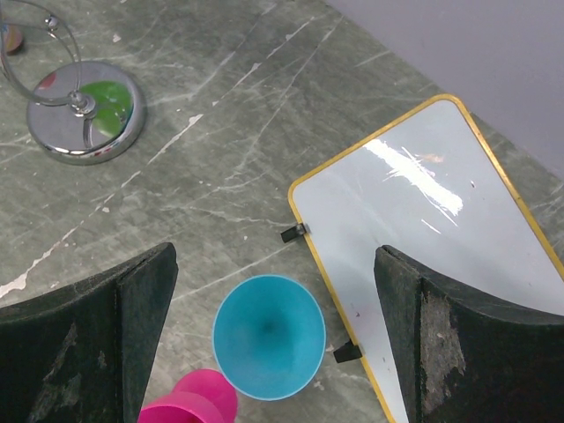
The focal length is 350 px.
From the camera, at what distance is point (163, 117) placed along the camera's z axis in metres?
0.468

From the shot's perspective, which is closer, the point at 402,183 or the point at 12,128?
the point at 402,183

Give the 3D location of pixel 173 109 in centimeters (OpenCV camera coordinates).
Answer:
(-15.8, -13.6, 47.2)

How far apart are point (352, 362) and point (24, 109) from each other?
533mm

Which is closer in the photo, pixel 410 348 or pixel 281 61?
pixel 410 348

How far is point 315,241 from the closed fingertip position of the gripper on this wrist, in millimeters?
256

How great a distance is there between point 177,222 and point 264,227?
109 millimetres

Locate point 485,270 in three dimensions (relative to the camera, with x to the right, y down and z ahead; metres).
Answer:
(0.185, 0.058, 0.323)

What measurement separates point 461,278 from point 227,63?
41.2 centimetres

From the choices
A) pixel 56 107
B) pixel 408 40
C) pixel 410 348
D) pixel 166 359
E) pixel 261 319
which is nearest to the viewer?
pixel 410 348

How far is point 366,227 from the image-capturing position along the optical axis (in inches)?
14.76

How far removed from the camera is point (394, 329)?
12.4 cm

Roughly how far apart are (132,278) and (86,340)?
26 millimetres

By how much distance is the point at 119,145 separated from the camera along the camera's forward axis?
43.8 cm

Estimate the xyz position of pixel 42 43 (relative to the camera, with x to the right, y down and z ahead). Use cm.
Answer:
(-35.0, -23.6, 48.8)

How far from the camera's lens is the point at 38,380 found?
0.064m

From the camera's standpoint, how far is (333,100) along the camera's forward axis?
19.37 inches

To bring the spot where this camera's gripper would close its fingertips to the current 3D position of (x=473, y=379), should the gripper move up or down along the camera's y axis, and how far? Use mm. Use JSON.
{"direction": "down", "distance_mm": 20}

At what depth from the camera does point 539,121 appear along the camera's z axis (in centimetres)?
44.1

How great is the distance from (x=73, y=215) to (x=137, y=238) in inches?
3.39

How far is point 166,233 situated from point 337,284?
0.214 metres

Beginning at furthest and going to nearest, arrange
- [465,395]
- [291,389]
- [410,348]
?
[291,389]
[410,348]
[465,395]

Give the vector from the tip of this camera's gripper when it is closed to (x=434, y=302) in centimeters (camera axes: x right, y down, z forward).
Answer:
(4.2, 0.8, -5.8)

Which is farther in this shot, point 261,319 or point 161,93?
point 161,93

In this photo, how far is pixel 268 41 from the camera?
51.3 cm

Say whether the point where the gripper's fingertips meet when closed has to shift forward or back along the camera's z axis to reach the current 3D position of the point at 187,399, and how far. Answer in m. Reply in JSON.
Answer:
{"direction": "forward", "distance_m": 0.102}

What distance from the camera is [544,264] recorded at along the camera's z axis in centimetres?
30.2
